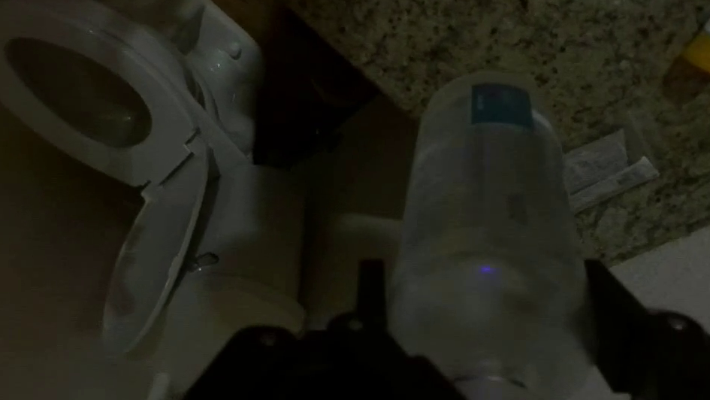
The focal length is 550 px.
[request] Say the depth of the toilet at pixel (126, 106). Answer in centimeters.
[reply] 136.3
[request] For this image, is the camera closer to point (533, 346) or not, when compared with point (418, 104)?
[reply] yes
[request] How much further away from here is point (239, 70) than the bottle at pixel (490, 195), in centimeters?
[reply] 144.4
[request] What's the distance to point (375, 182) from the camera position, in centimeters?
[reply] 129.1
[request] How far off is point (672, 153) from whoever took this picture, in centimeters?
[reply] 56.5
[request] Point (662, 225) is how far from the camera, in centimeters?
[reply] 63.8
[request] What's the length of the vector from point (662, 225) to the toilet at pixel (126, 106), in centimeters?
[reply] 119.1
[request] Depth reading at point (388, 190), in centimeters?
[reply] 123.1
